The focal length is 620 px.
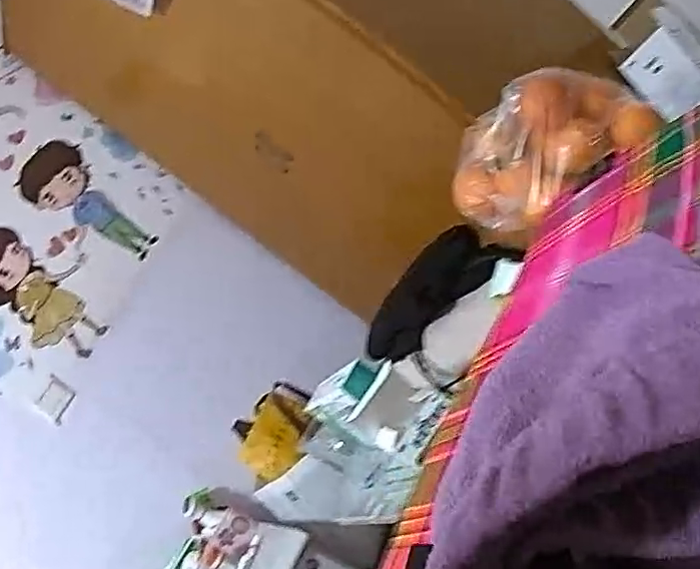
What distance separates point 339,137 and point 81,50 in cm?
77.9

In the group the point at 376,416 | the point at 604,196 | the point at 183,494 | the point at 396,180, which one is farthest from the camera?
the point at 183,494

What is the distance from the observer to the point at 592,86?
0.739 meters

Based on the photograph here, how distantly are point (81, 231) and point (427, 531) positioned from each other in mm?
1444

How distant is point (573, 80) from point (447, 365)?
0.415 m

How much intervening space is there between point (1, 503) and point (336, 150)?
111.1cm

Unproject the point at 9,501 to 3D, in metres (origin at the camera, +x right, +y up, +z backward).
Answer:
(-0.851, -0.459, -1.260)

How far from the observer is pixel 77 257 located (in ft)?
5.008

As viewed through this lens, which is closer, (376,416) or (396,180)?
(376,416)

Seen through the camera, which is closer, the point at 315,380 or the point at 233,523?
the point at 233,523

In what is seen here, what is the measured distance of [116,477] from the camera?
1.378 metres

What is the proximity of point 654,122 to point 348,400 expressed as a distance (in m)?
0.564

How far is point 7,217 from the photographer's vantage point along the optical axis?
1482mm

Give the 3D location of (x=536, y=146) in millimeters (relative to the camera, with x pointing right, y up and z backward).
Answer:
(227, 181, -746)

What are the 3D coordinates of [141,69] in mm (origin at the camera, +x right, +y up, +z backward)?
(-504, 512, -1335)

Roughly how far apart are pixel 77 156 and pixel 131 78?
341mm

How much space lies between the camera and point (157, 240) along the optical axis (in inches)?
63.63

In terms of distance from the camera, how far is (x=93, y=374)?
144.6 centimetres

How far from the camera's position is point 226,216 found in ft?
5.467

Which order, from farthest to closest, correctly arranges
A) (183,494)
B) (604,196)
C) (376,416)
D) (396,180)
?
(183,494) > (396,180) > (376,416) > (604,196)

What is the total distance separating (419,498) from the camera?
0.410 meters

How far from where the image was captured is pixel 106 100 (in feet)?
4.991

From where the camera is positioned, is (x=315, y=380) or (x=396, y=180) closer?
(x=396, y=180)
